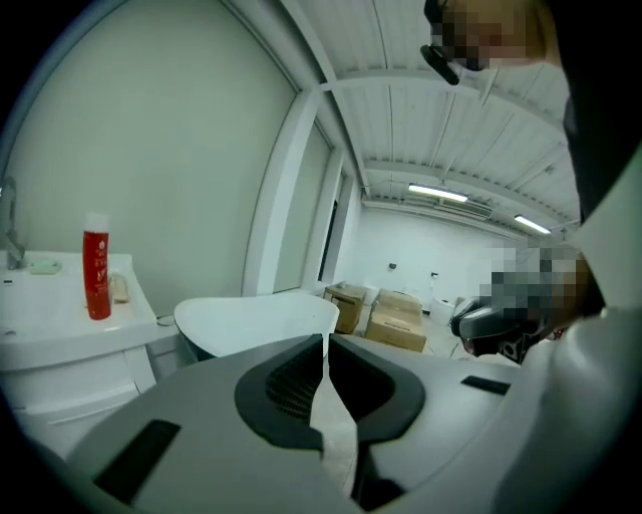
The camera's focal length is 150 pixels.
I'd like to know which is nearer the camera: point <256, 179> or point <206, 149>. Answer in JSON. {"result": "point <206, 149>"}
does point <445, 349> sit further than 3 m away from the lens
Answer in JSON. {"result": false}
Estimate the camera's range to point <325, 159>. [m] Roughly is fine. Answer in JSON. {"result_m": 2.0}
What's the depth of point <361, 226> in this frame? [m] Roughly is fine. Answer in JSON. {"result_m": 4.1}
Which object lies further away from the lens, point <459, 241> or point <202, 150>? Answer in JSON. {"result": "point <459, 241>"}
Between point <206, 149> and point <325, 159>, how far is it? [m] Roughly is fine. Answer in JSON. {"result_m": 1.7}
